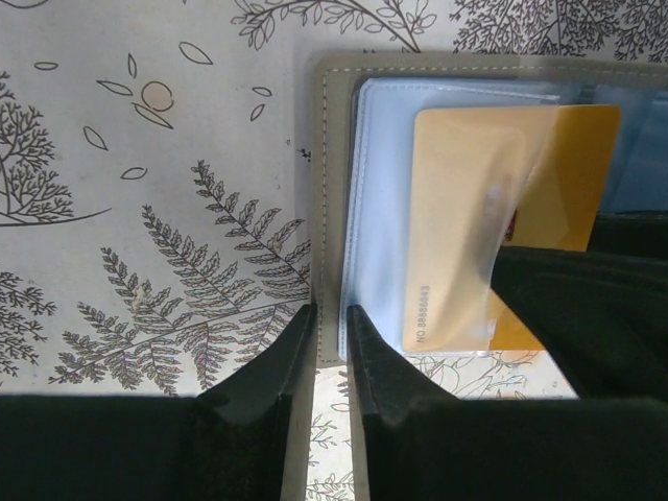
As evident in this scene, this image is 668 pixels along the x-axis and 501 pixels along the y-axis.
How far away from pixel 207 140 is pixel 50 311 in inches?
2.81

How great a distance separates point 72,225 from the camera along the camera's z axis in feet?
0.403

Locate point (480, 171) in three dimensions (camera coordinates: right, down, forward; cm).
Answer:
(4.2, -2.3, 12.8)

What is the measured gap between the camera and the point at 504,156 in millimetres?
126

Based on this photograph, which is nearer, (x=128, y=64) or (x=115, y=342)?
(x=128, y=64)

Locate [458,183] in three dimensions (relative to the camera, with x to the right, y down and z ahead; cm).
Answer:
(3.6, -1.9, 12.9)

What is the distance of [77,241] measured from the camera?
0.410 feet

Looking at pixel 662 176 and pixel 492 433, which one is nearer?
pixel 492 433

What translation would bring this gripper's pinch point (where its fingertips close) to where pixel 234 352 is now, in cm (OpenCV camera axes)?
(-3.4, 1.5, 0.5)

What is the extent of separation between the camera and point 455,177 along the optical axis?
0.129m

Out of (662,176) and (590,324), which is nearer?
(590,324)

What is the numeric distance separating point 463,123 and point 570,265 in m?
0.046

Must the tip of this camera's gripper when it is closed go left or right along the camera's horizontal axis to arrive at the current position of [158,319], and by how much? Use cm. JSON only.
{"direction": "left", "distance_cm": 5.5}

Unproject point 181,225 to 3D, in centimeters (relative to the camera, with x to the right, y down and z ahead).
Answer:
(-4.4, -0.7, 12.9)

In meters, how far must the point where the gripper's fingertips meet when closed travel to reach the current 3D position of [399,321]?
0.023

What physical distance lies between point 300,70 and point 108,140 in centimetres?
5.2

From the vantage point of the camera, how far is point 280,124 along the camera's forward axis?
0.395 feet

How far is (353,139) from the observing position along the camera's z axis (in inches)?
4.94

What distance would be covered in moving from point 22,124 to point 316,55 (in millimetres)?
74

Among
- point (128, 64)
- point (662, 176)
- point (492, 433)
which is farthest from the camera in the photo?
point (662, 176)

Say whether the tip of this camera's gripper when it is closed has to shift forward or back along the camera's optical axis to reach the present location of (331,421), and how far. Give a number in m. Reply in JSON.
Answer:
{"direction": "forward", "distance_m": 0.031}

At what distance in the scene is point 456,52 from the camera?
0.120 metres

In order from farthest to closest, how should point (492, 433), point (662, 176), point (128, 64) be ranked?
1. point (662, 176)
2. point (128, 64)
3. point (492, 433)

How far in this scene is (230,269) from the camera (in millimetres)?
139

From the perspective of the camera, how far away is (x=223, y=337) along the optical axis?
150 mm

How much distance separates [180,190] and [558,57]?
113mm

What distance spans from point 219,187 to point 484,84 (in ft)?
0.254
